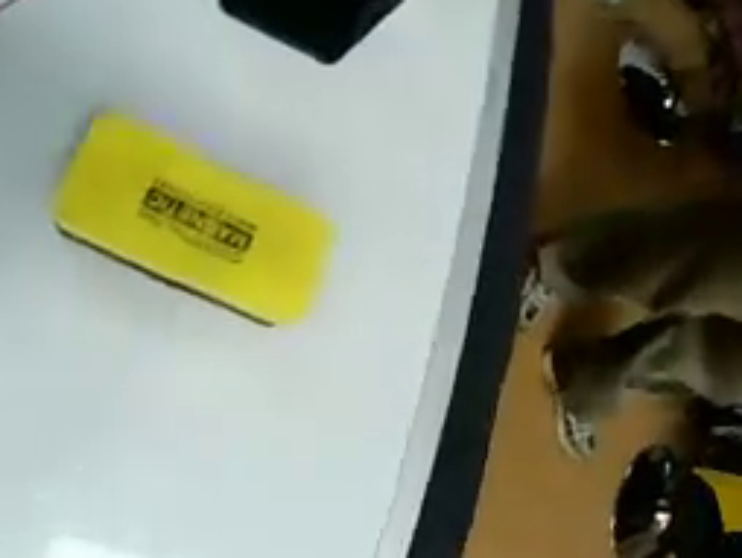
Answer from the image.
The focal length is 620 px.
To fit around the yellow eraser at (229, 238), the fingers should spread 4.9 cm.
From one end to the other, the yellow eraser at (229, 238) is roughly 11.1 cm.
